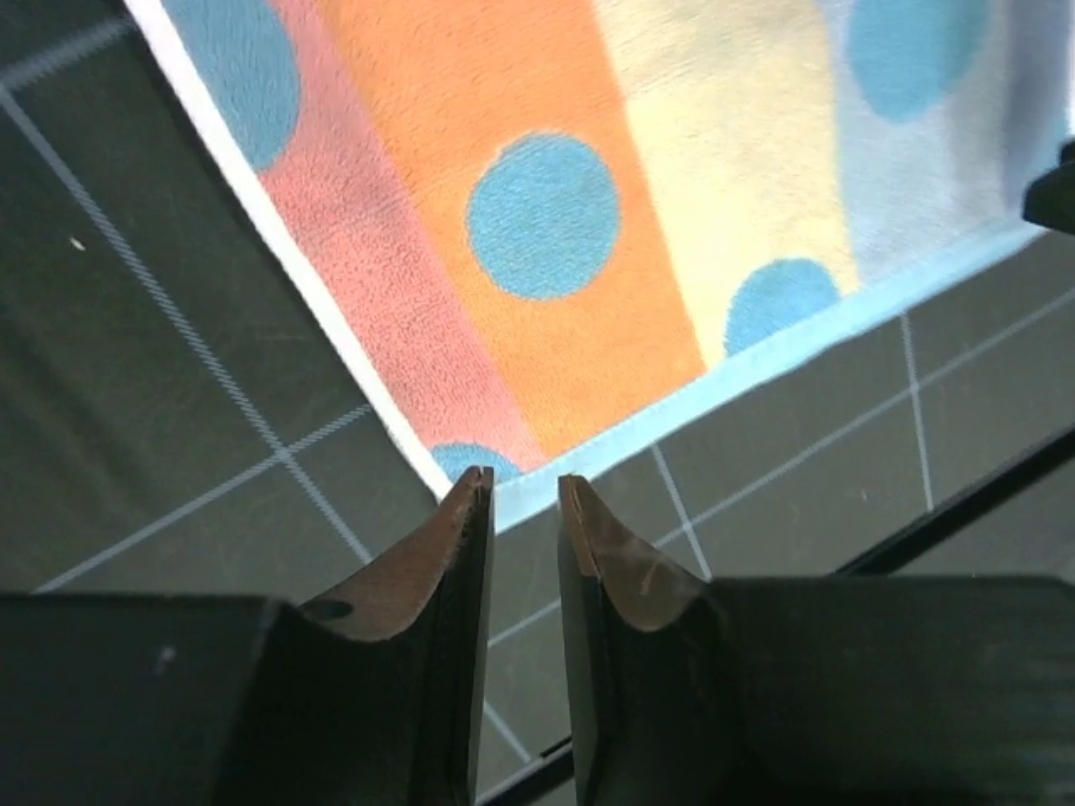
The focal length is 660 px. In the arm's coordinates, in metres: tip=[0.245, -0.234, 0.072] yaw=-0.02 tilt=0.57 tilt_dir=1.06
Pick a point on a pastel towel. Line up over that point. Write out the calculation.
Pastel towel: pixel (565, 222)
Going straight down, the gripper lands at: (473, 404)
Offset right in the picture: about 0.027 m
Offset up in the picture: about 0.052 m
Picture right, in the arm's axes = (cos(yaw), sin(yaw)) = (cos(-0.02), sin(-0.02)) = (1.000, -0.020)
Picture up, in the arm's axes = (-sin(yaw), cos(yaw)) = (0.020, 1.000)
Move = offset right * picture right + offset up * picture up = 0.027 * (1.000, -0.020) + 0.052 * (0.020, 1.000) = (0.028, 0.051) m
Target = tip + move = (0.245, -0.234) + (0.028, 0.051) = (0.273, -0.183) m
Distance to move = sqrt(0.028^2 + 0.051^2) = 0.058 m
Lined up before moving (within 0.02 m)? 0.058 >= 0.02, so no
